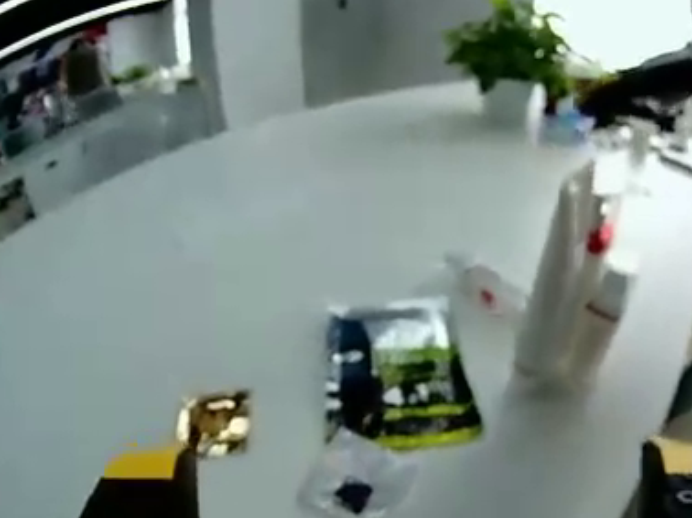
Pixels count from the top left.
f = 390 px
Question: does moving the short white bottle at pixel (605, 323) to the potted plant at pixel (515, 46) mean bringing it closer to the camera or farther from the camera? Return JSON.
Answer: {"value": "farther"}

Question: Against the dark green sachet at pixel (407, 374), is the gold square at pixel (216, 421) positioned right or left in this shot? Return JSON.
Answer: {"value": "left"}

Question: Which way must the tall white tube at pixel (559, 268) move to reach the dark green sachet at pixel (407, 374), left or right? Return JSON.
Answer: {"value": "left"}

